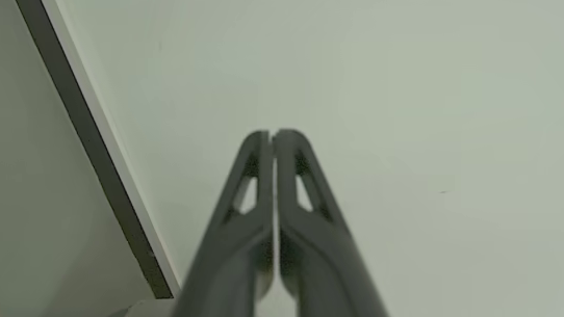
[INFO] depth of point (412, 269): 99.1 cm
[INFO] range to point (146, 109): 83.1 cm
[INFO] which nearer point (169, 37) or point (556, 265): Point (169, 37)
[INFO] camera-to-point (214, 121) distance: 83.1 cm
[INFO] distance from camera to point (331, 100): 78.9 cm
